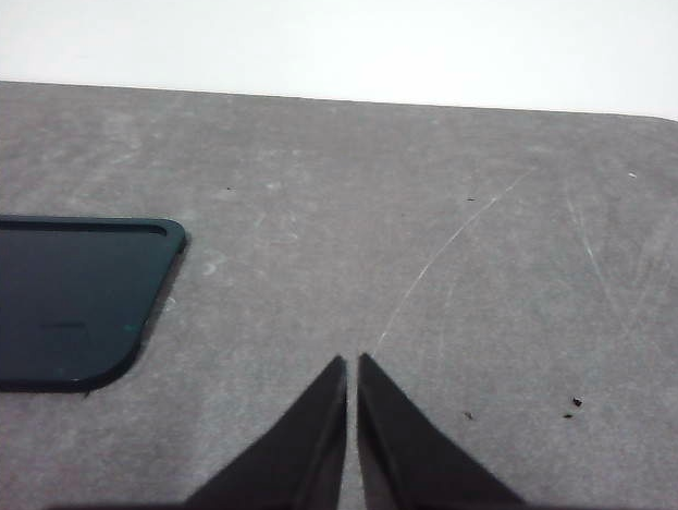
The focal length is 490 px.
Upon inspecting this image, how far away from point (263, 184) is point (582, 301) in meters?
0.285

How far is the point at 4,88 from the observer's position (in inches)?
25.18

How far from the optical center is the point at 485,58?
65.1cm

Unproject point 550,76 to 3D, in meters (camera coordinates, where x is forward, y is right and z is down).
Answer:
(0.665, 0.288, -0.243)

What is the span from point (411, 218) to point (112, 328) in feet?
0.811

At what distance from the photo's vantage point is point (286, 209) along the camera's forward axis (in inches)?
16.63

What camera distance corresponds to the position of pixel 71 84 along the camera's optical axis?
66.8cm

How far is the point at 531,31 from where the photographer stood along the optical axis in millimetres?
632

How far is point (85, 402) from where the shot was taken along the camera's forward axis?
24.8cm

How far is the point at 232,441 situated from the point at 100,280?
0.504ft

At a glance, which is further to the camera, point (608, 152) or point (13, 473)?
point (608, 152)

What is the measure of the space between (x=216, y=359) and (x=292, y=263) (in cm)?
10.3

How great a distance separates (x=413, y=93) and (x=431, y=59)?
4.9 centimetres

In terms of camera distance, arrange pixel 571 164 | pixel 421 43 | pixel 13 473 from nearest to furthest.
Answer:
pixel 13 473, pixel 571 164, pixel 421 43

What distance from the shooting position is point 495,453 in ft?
0.772

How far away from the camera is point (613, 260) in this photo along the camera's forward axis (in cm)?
38.4

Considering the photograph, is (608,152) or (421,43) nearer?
(608,152)

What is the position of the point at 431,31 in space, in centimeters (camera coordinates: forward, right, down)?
(63.2, 11.9, -28.9)

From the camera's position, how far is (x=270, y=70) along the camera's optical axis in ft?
2.161

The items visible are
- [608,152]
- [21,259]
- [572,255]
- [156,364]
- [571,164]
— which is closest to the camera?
[156,364]

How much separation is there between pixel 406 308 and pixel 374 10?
453mm

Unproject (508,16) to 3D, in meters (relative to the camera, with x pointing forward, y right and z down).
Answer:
(0.623, 0.216, -0.303)

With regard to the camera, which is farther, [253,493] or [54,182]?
[54,182]
